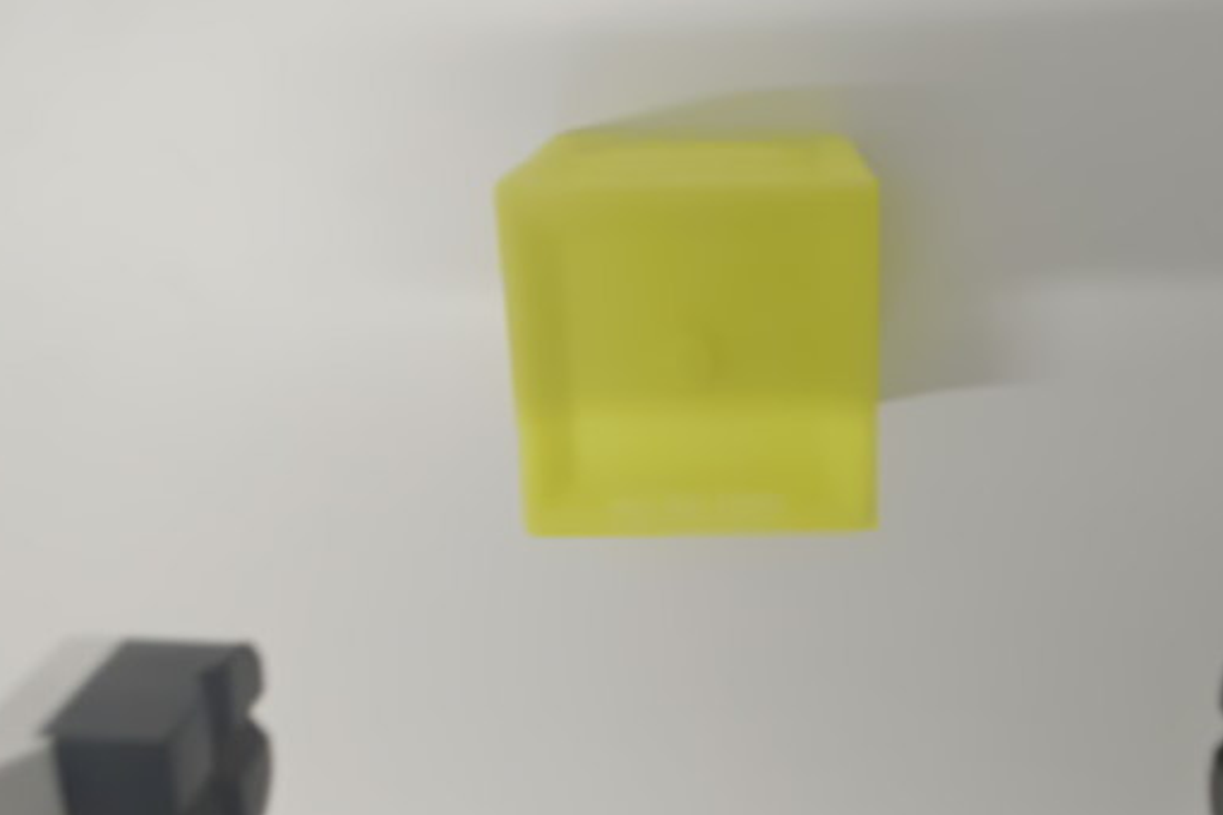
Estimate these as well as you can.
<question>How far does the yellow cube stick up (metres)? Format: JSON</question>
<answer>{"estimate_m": 0.05}</answer>
